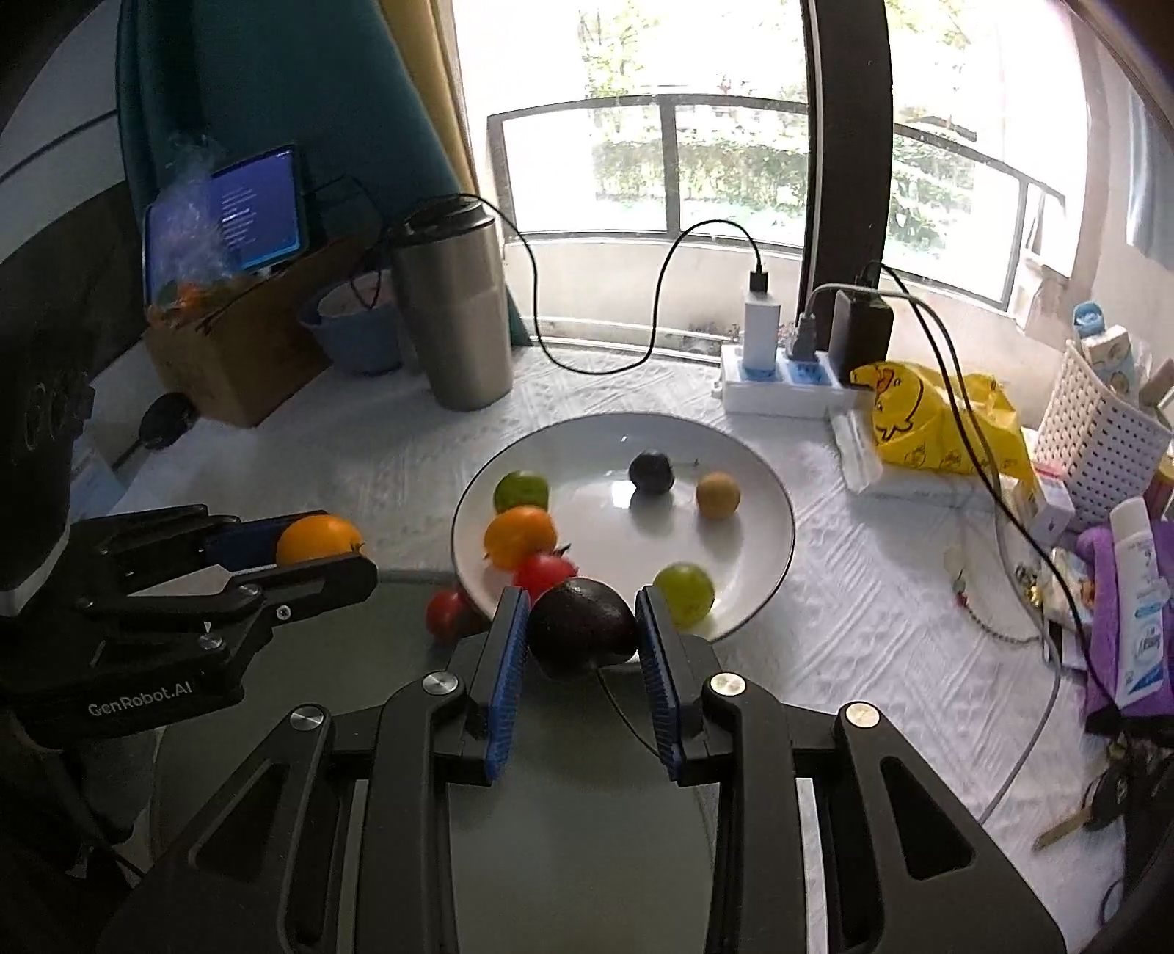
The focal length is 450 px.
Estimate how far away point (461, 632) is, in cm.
19.3
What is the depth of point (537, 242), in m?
1.754
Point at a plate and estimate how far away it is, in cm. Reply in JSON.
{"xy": [763, 476], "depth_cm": 23.9}
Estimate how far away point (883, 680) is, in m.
0.164
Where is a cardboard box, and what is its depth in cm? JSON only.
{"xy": [233, 354], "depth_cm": 34.0}
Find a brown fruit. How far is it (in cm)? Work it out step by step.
Pixel: (716, 495)
Opposite edges: (718, 472), (718, 521)
Size in the image = 521 - 472 = 49 px
Actual size ≈ 2.7 cm
Distance = focal length × actual size / size in the image = 450 × 2.7 / 49 = 24.8 cm
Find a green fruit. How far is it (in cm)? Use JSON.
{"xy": [684, 594], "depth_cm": 18.7}
